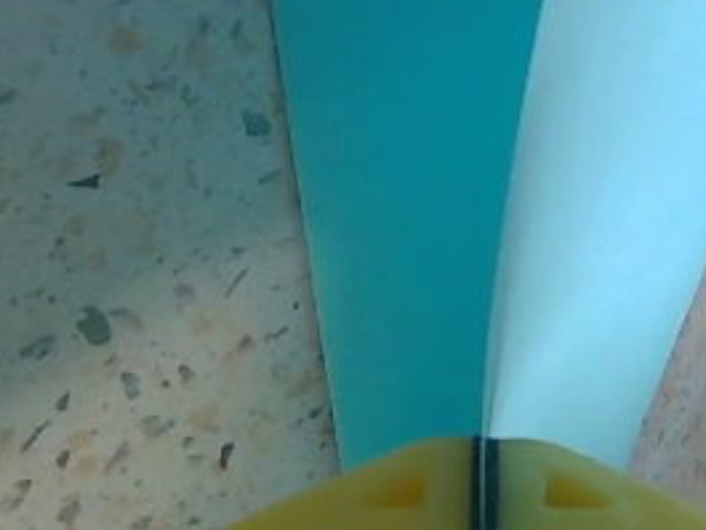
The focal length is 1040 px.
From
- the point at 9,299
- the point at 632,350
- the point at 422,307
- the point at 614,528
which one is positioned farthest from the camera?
the point at 632,350

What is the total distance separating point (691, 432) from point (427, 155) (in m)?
0.156

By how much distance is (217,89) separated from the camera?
0.356ft

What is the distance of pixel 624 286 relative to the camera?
0.149 meters

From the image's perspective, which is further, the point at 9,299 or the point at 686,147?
the point at 686,147

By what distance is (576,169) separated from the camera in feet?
0.412

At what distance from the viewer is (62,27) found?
3.70 inches

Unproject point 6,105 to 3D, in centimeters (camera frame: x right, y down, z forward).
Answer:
(-3.0, -1.4, 9.4)

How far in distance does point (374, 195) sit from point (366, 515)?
1.85 inches

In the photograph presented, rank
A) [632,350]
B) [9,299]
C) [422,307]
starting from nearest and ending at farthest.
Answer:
[9,299] → [422,307] → [632,350]

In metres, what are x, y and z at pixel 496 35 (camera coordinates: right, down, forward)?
(0.015, -0.024, 0.108)

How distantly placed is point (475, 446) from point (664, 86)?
0.065m

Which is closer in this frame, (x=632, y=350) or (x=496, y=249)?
(x=496, y=249)

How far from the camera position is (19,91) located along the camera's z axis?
0.094 m

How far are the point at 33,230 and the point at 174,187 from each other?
0.015m

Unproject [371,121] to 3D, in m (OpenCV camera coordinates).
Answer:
(0.002, -0.016, 0.113)

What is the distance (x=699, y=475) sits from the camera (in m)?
0.259

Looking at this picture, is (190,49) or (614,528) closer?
(614,528)

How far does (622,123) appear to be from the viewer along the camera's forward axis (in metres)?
0.128

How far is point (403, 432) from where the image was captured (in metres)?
0.136

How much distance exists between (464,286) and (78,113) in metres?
0.048

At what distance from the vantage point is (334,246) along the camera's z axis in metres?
0.123
